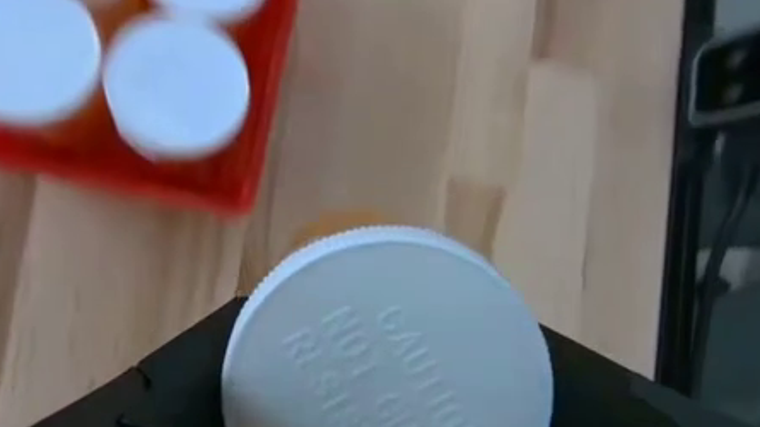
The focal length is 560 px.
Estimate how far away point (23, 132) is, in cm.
17.3
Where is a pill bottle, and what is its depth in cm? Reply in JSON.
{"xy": [17, 48], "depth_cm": 16.2}
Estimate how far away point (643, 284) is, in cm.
29.5
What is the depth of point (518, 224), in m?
0.279
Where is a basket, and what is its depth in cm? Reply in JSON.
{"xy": [210, 185], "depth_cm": 20.6}
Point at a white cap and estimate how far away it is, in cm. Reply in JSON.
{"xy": [385, 376], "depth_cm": 7.4}
